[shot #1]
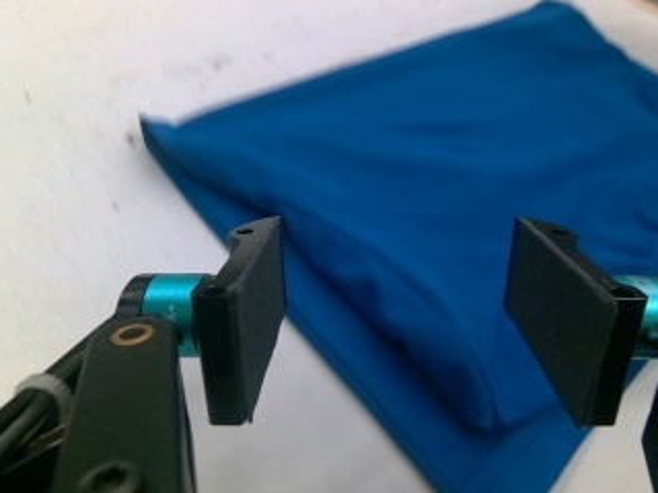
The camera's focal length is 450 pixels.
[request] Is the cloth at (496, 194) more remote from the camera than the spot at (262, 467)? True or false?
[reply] true
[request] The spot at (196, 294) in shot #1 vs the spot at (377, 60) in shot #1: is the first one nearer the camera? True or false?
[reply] true
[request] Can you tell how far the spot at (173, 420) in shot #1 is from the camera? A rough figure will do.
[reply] 2 inches
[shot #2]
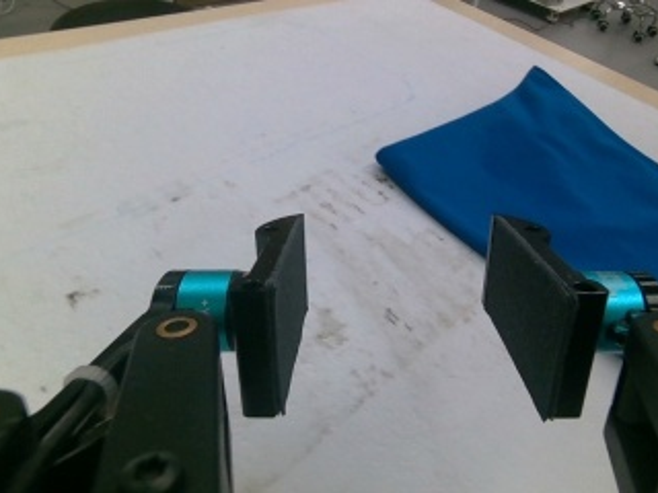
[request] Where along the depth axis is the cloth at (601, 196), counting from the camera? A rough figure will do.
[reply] 11 inches
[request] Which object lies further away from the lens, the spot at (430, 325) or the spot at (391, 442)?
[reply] the spot at (430, 325)
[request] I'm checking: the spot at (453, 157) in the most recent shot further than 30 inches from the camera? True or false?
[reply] false
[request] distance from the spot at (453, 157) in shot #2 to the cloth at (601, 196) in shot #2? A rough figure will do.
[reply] 4 inches
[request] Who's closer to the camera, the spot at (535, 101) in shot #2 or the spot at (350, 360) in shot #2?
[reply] the spot at (350, 360) in shot #2
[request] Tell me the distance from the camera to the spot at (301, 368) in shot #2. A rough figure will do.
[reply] 8 inches
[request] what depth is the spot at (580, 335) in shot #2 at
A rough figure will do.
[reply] 3 inches
